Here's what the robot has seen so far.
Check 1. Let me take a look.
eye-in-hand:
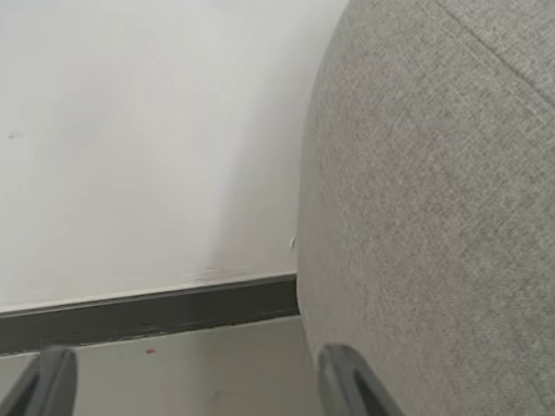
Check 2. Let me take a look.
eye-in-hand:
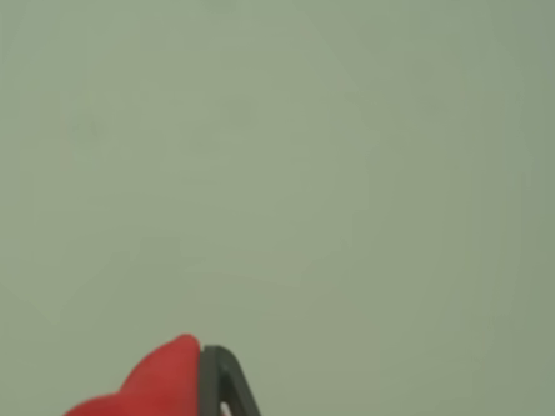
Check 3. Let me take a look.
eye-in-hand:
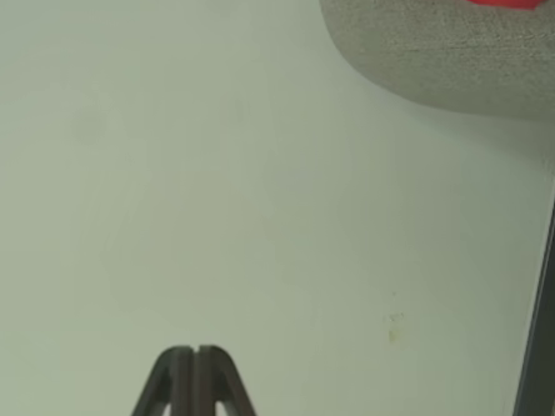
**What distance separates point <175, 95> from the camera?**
541mm

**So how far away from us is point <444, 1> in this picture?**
287mm

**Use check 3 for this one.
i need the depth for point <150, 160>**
548mm

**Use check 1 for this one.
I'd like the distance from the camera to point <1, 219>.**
467mm

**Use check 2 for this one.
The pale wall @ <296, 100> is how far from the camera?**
527mm

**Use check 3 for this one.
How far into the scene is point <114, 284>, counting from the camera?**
565mm

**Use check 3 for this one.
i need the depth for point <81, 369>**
576mm

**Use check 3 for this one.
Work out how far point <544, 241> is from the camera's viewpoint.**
659mm

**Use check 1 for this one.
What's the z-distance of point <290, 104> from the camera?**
447mm

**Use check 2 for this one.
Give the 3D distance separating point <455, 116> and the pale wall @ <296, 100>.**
123mm

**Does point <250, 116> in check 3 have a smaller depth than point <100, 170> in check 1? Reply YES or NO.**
NO

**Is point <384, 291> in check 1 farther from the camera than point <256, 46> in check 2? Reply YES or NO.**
NO

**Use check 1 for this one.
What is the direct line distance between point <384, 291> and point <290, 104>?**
239mm

